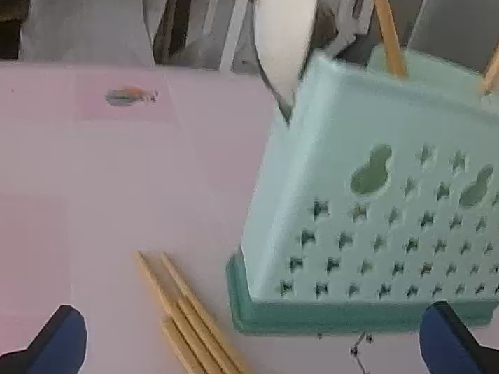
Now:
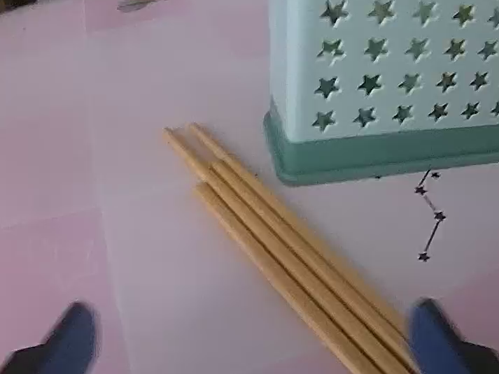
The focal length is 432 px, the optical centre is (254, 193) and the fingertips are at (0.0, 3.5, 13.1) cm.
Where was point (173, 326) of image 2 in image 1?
out of view
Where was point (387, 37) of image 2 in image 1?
[356, 232]
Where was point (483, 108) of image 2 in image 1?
[424, 290]
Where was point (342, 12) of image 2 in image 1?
[325, 209]
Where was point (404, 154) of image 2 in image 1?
[347, 320]
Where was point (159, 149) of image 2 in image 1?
[129, 271]
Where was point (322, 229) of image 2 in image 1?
out of view
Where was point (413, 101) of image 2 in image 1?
[364, 281]
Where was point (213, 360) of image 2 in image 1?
out of view
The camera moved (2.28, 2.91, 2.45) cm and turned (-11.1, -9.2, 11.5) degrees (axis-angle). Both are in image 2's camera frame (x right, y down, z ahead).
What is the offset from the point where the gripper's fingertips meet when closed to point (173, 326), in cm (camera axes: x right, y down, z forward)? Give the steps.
In image 1: out of view, so can't triangulate
Depth ≈ 14.6 cm
Right of the camera ≈ -2.9 cm
Down from the camera ≈ 4.7 cm
From the fingertips = (right, down, depth) - fingertips = (-2.9, 4.7, 14.6) - (0.0, 3.5, 13.1) = (-2.9, 1.2, 1.5) cm
Between the fingers? maybe
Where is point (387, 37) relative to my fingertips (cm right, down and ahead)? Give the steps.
In image 1: (356, 232)
Lens distortion: too large to triangulate
Depth ≈ 14.9 cm
Right of the camera ≈ 5.0 cm
Down from the camera ≈ -5.9 cm
From the fingertips = (right, down, depth) - fingertips = (5.0, -5.9, 14.9) - (0.0, 3.5, 13.1) = (5.0, -9.4, 1.8) cm
Between the fingers? no
